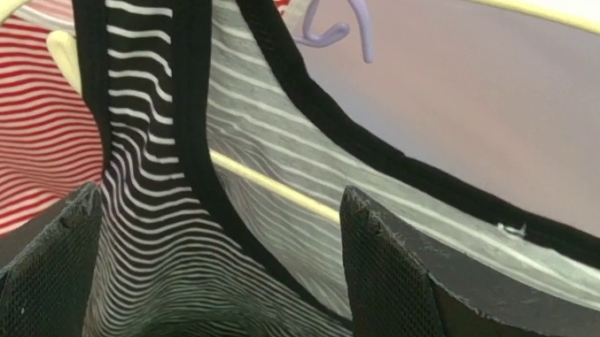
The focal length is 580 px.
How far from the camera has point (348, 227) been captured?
0.472 ft

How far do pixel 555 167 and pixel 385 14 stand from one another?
27.2 centimetres

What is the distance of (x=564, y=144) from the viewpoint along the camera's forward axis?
2.264ft

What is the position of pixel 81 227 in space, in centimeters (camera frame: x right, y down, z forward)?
(-4.9, 1.3, 12.3)

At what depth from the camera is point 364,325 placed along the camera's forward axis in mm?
129

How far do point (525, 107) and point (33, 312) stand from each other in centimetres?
67.8

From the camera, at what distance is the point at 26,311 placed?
0.090 meters

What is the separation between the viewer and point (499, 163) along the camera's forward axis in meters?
0.757

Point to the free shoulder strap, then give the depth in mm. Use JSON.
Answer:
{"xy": [146, 29], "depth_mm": 155}

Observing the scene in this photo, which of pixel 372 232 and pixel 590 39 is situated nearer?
pixel 372 232

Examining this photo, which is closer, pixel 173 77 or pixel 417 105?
pixel 173 77

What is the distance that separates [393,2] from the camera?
72.9 centimetres

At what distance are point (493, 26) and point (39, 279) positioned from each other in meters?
0.651

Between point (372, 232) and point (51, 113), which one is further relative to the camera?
point (51, 113)

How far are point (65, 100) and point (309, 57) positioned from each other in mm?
485

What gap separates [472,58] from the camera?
703 mm

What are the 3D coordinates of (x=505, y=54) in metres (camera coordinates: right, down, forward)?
(0.228, -0.130, 0.674)

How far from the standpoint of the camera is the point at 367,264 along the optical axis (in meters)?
0.125
